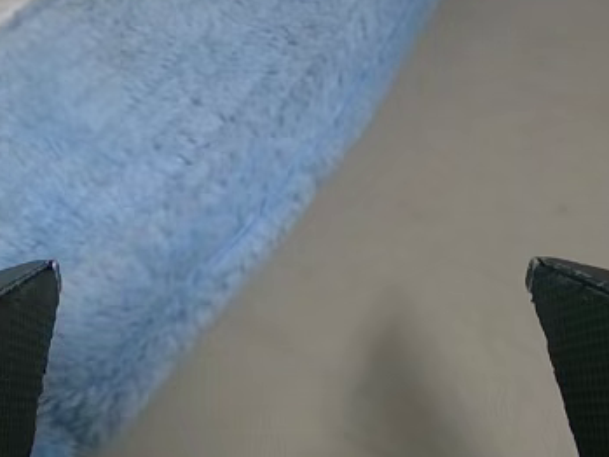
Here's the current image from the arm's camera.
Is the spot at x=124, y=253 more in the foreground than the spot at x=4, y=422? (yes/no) no
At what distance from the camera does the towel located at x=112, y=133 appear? 14.0 cm
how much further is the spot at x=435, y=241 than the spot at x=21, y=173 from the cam 2.7 cm
